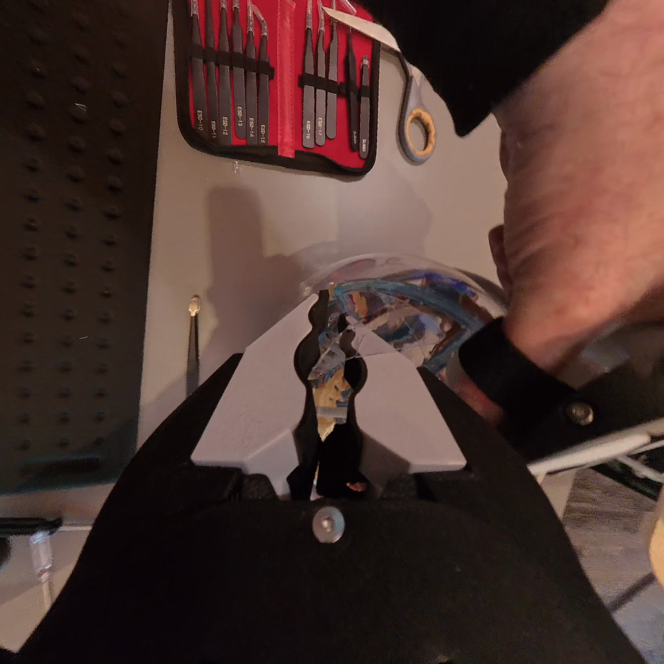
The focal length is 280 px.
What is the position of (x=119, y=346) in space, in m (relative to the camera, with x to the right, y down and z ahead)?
(-0.185, 0.012, 0.242)

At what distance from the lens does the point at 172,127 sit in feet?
0.81

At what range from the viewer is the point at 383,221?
12.27 inches

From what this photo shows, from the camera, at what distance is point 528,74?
79 mm

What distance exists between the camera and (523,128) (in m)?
0.09

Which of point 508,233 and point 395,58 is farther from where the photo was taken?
point 395,58

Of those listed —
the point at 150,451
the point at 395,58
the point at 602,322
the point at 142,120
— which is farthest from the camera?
the point at 395,58

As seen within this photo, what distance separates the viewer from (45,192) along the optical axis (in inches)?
8.24

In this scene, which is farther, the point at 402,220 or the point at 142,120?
the point at 402,220

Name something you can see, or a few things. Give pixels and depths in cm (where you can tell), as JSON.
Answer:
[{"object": "red tweezer case", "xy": [280, 82], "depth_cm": 26.0}, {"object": "ball", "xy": [413, 298], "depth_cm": 16.0}, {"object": "clear shell", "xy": [330, 391]}, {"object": "loose tweezer", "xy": [194, 344], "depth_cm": 26.3}, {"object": "black mat", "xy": [72, 215], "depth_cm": 21.7}]

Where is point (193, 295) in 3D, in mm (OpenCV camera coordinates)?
(-133, -35, 268)

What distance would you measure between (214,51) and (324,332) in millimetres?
281

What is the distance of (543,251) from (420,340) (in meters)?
0.08

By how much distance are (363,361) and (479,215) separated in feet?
1.11

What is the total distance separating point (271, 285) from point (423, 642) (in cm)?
27.5

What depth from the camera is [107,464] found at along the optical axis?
0.821ft

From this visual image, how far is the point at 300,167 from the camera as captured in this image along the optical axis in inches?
10.83

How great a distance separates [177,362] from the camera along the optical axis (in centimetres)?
27.0
